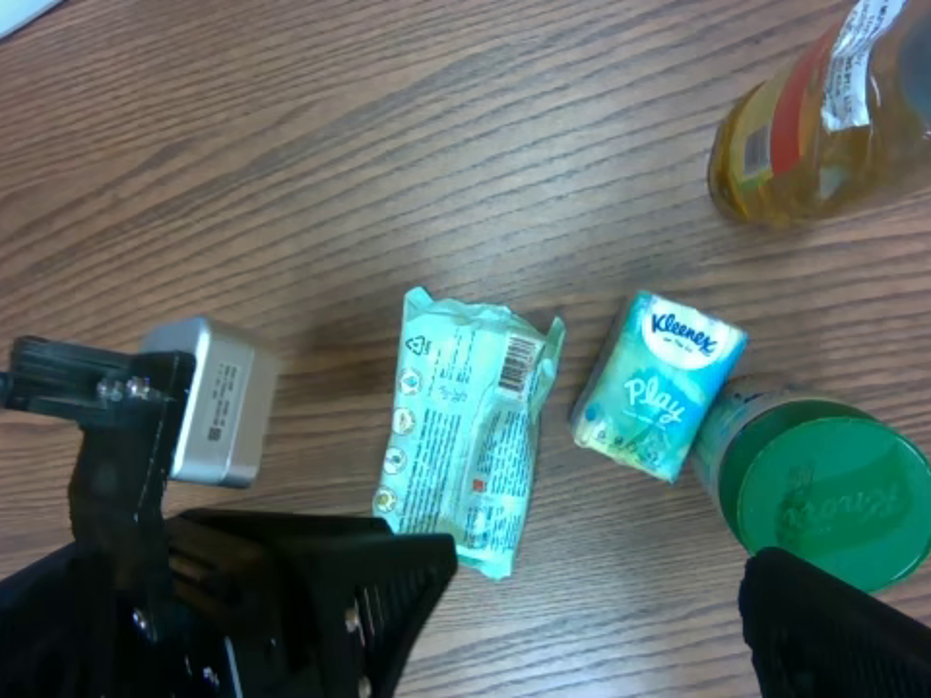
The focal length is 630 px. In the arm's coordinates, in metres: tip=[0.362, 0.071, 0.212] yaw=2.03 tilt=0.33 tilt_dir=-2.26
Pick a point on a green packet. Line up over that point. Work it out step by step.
Green packet: at (476, 365)
Where the gripper would land: (505, 368)
Gap right in the image ≈ -0.014 m
Gap up in the image ≈ 0.001 m
Image right, in the arm's axes = (cos(yaw), sin(yaw)) = (cos(2.03), sin(2.03)) = (-0.443, 0.896)
Image up, in the arm's axes = (-sin(yaw), cos(yaw)) = (-0.896, -0.443)
Move = gap right × image right + gap up × image up = -0.014 × (-0.443, 0.896) + 0.001 × (-0.896, -0.443) = (0.005, -0.013) m
Target = tip + move = (0.362, 0.071) + (0.005, -0.013) = (0.367, 0.058) m
Distance to move = √(0.005² + (-0.013)²) = 0.014 m
Already lined up (within 0.02 m)? 0.014 < 0.02, so yes
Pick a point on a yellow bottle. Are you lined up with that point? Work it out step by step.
Yellow bottle: at (871, 119)
Where the gripper would land: (505, 368)
Gap right in the image ≈ 0.096 m
Gap up in the image ≈ 0.084 m
Image right, in the arm's axes = (cos(yaw), sin(yaw)) = (cos(2.03), sin(2.03)) = (-0.443, 0.896)
Image up, in the arm's axes = (-sin(yaw), cos(yaw)) = (-0.896, -0.443)
Move = gap right × image right + gap up × image up = 0.096 × (-0.443, 0.896) + 0.084 × (-0.896, -0.443) = (-0.118, 0.049) m
Target = tip + move = (0.362, 0.071) + (-0.118, 0.049) = (0.244, 0.120) m
Distance to move = √((-0.118)² + 0.049²) = 0.128 m
Lined up (within 0.02 m)? 0.128 ≥ 0.02, so no
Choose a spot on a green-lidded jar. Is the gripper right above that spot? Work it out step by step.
Green-lidded jar: at (821, 483)
Where the gripper would land: (505, 368)
Gap right in the image ≈ 0.112 m
Gap up in the image ≈ -0.026 m
Image right, in the arm's axes = (cos(yaw), sin(yaw)) = (cos(2.03), sin(2.03)) = (-0.443, 0.896)
Image up, in the arm's axes = (-sin(yaw), cos(yaw)) = (-0.896, -0.443)
Move = gap right × image right + gap up × image up = 0.112 × (-0.443, 0.896) + (-0.026) × (-0.896, -0.443) = (-0.026, 0.112) m
Target = tip + move = (0.362, 0.071) + (-0.026, 0.112) = (0.336, 0.183) m
Distance to move = √((-0.026)² + 0.112²) = 0.115 m
Lined up (within 0.02 m)? 0.115 ≥ 0.02, so no
